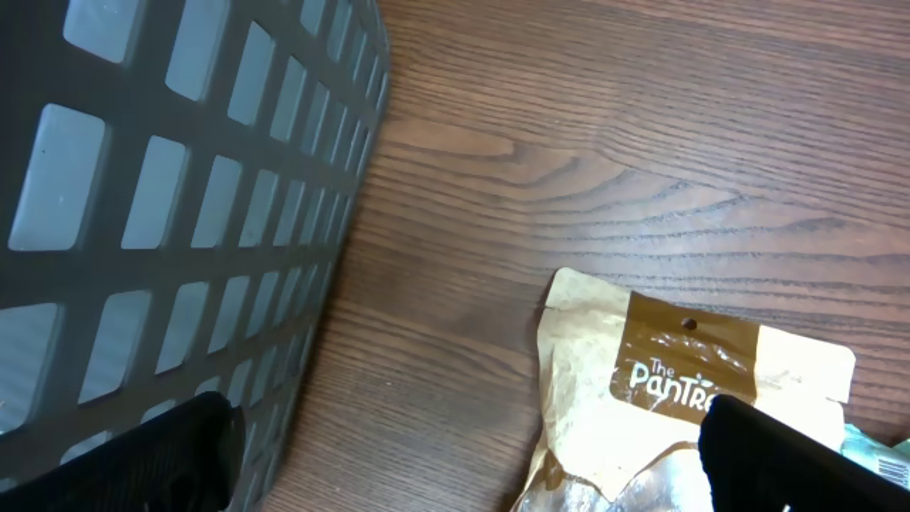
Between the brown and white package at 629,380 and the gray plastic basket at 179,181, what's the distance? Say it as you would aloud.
twenty-two centimetres
